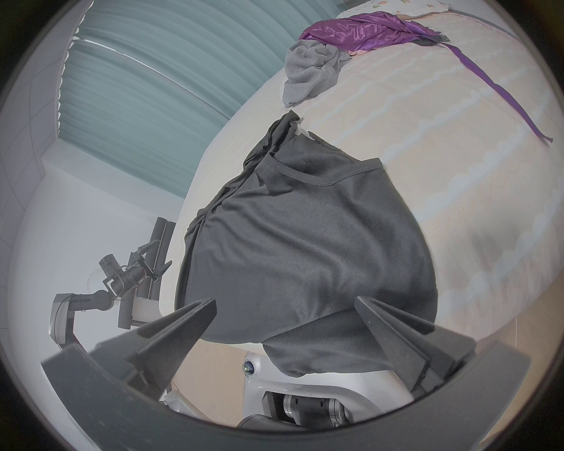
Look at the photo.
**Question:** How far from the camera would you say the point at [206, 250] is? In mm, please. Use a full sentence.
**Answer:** The point at [206, 250] lies at roughly 358 mm from the camera.

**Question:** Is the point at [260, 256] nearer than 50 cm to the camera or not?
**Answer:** Yes

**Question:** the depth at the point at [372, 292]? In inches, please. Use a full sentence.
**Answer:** The camera sees the point at [372, 292] at a depth of 4.2 in.

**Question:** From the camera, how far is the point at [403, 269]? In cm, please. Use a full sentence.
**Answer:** Seen from the camera, the point at [403, 269] lies at a depth of 9.7 cm.

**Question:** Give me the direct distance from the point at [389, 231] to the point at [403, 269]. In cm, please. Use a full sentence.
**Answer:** The real-world distance between the point at [389, 231] and the point at [403, 269] is approximately 3.4 cm.

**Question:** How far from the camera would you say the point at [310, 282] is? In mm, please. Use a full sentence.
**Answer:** The camera sees the point at [310, 282] at a depth of 150 mm.

